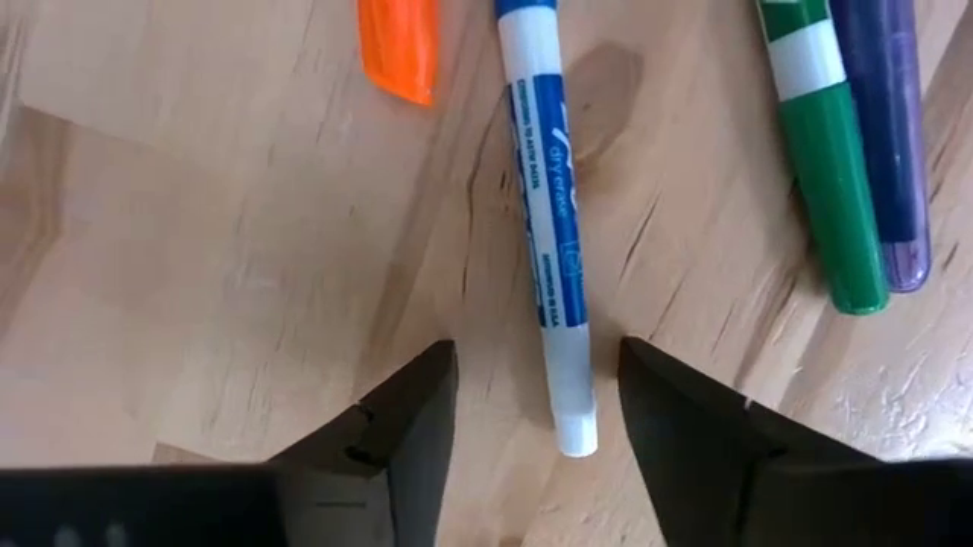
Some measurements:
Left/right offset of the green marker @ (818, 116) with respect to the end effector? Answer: The TCP must translate sideways to align with the green marker @ (818, 116), by 4.3 cm to the right.
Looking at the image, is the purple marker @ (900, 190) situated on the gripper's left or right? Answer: In this image, the purple marker @ (900, 190) sits on the gripper's right.
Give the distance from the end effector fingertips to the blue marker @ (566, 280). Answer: The separation between the fingertips and the blue marker @ (566, 280) measures 3.0 cm.
